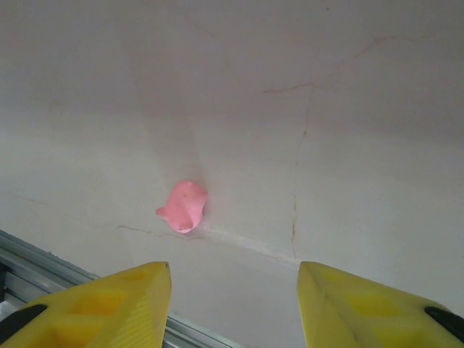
Input: What's the sideways correction so the jaws line up with the rail at (43, 264)? Reply in plain English.
Output: My estimate is 22.0 cm to the left.
Input: How deep is the rail at (43, 264) relative to the fingertips, in the gripper's pointing direction? Reply in plain English.
Output: About 17.4 cm, forward only.
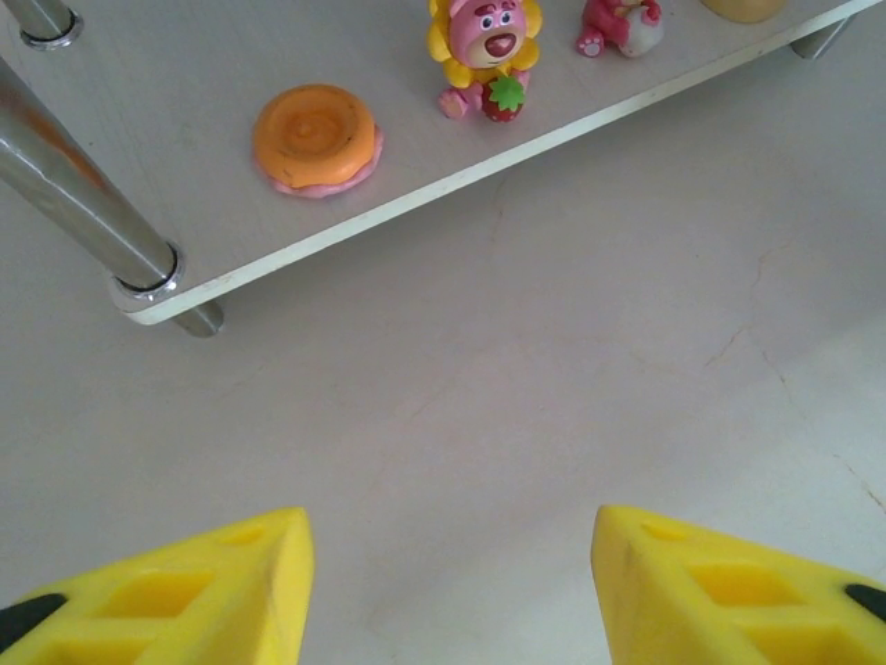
Input: What's the sideways correction so the jaws line up with the shiny metal leg at (69, 194)? Reply in plain English.
Output: My estimate is 12.6 cm to the left.
Input: How deep is the shiny metal leg at (69, 194) relative to the fingertips, in the gripper's pointing direction? Reply in plain English.
Output: About 11.0 cm, forward only.
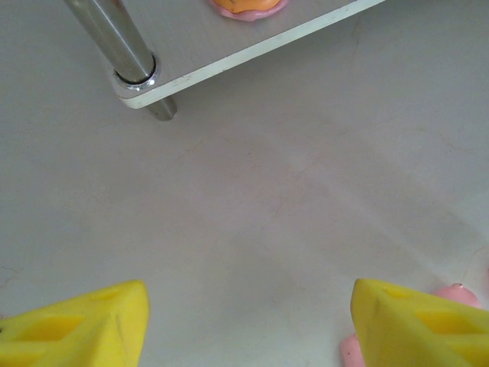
Input: What's the sideways correction so the jaws line up with the metal leg at (115, 38)? Reply in plain English.
Output: My estimate is 7.0 cm to the left.
Input: How deep is the metal leg at (115, 38) relative to the fingertips, in the gripper's pointing direction? Reply in plain English.
Output: About 10.4 cm, forward only.
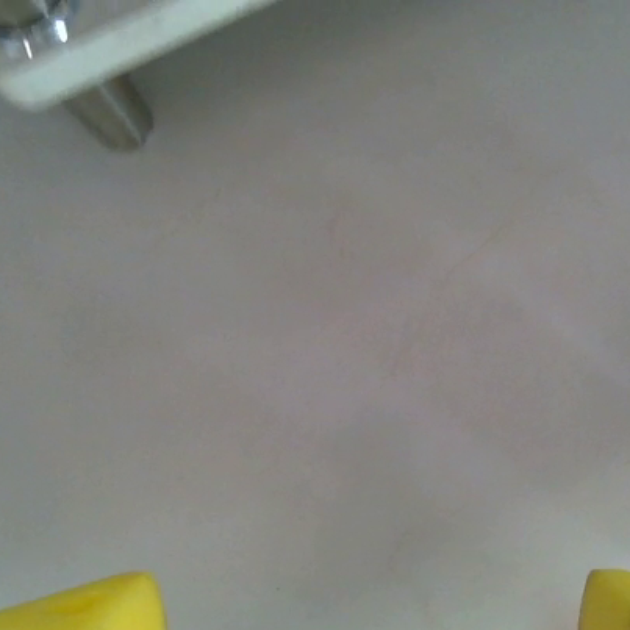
Input: What's the sideways correction so the jaws line up with the metal shelf leg at (111, 113)? Reply in plain English.
Output: My estimate is 8.6 cm to the left.
Input: How deep is the metal shelf leg at (111, 113) relative to the fingertips, in the gripper's pointing direction? Reply in plain English.
Output: About 15.0 cm, forward only.
